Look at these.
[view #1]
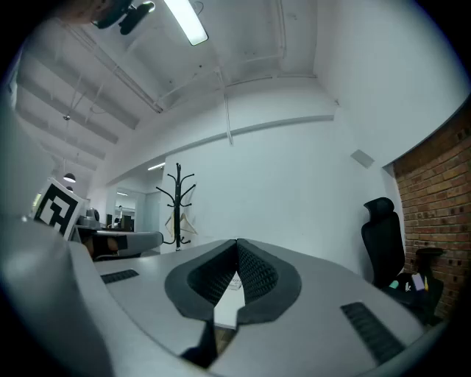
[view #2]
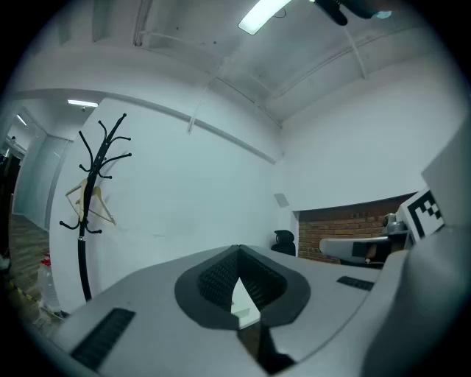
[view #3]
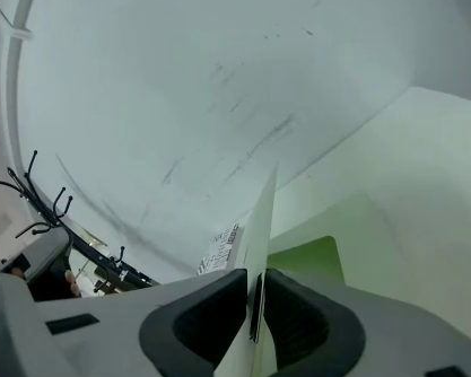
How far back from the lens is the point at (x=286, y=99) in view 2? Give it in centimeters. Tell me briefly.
Somewhere near 156.0 centimetres.
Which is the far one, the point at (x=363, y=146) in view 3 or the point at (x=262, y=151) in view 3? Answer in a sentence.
That's the point at (x=262, y=151) in view 3.
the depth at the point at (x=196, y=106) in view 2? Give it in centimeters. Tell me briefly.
About 103.6 centimetres.
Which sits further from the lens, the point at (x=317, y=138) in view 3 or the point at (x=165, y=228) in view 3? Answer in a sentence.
The point at (x=165, y=228) in view 3 sits farther back.
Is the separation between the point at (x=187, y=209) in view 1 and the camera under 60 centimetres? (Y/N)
N
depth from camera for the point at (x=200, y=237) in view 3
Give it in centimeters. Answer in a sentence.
I'd estimate 72.2 centimetres.
